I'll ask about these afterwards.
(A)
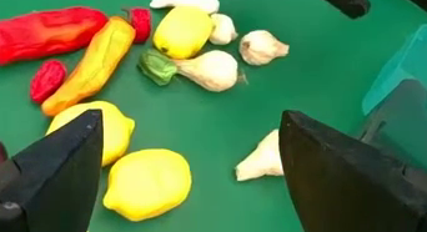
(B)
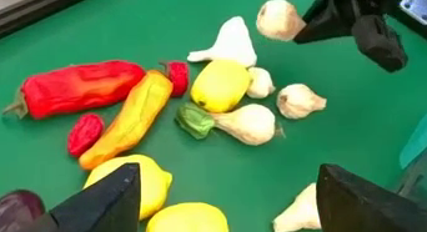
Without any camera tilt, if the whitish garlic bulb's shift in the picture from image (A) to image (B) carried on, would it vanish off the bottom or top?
bottom
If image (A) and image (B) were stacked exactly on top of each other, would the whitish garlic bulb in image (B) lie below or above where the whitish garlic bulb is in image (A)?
below
